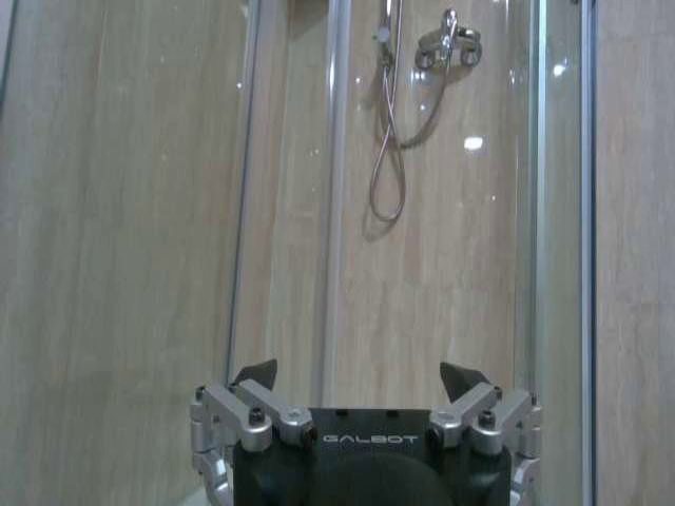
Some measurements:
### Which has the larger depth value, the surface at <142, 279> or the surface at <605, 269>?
Of the pair the surface at <142, 279> and the surface at <605, 269>, the one farther out is the surface at <605, 269>.

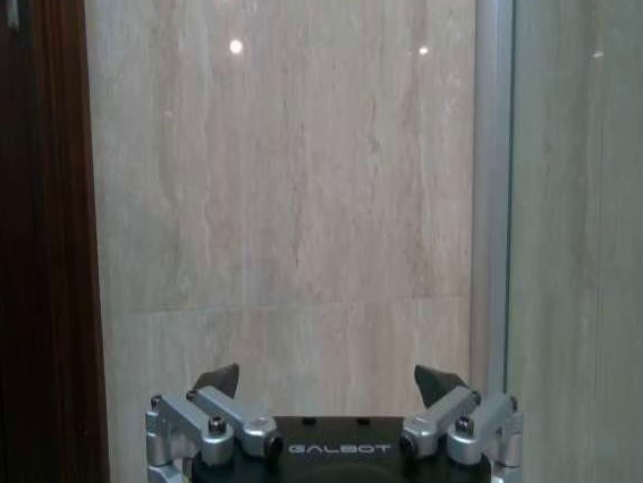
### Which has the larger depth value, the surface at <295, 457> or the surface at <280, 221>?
Of the pair the surface at <295, 457> and the surface at <280, 221>, the one farther out is the surface at <280, 221>.

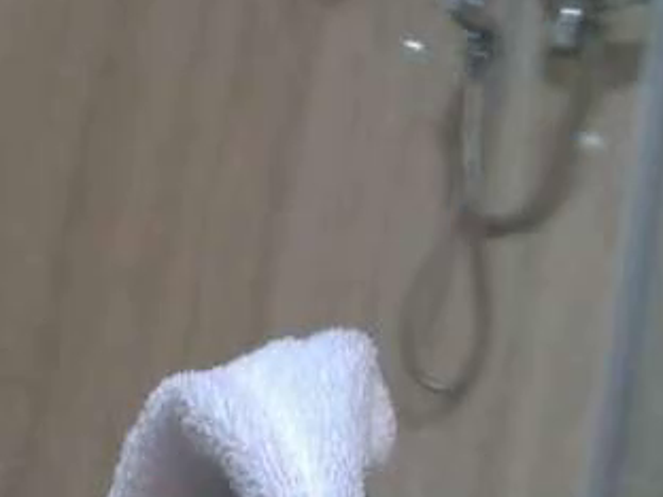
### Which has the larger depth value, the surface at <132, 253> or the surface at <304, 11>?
Of the pair the surface at <132, 253> and the surface at <304, 11>, the one farther out is the surface at <304, 11>.

